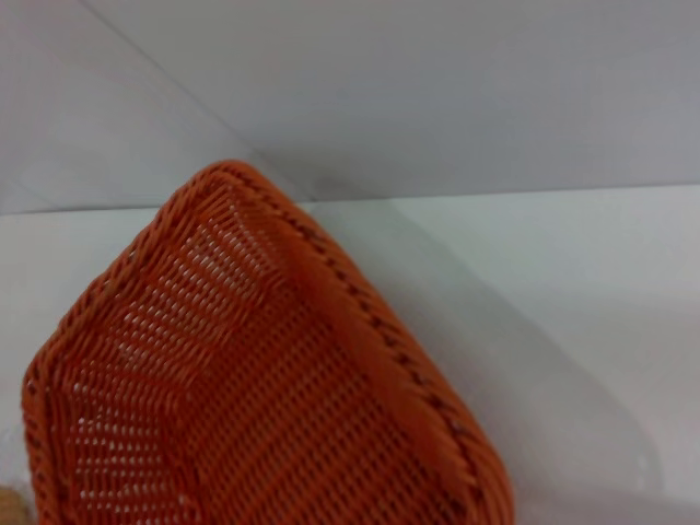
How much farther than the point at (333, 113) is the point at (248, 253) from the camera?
Depth-wise, the point at (248, 253) exceeds the point at (333, 113) by 6.5 cm.
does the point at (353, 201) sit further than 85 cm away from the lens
No.
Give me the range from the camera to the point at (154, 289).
The point at (154, 289) is at a depth of 41.5 cm.
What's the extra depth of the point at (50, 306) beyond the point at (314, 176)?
The depth of the point at (50, 306) exceeds that of the point at (314, 176) by 19.9 cm.
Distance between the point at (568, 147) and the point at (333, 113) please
The actual distance between the point at (568, 147) and the point at (333, 113) is close to 12.5 cm.
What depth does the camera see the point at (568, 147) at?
The depth of the point at (568, 147) is 32.4 cm.
